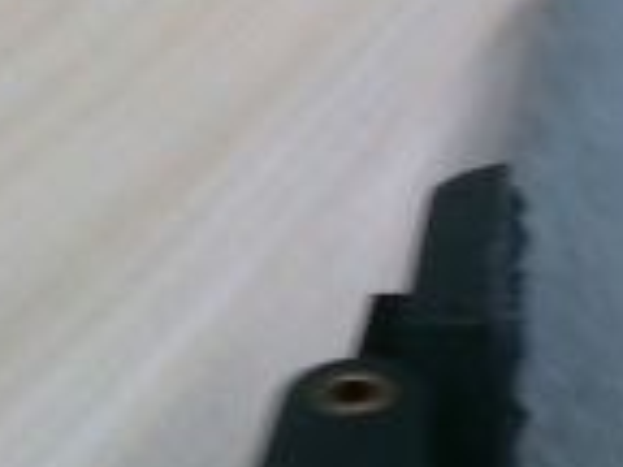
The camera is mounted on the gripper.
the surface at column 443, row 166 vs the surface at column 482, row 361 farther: The surface at column 443, row 166
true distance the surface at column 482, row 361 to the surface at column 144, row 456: 4.6 inches
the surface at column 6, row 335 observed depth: 7.6 inches
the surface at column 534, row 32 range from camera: 7.9 inches
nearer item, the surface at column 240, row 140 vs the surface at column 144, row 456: The surface at column 144, row 456
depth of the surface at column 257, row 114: 8.3 inches
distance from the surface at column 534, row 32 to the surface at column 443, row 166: 1.4 inches
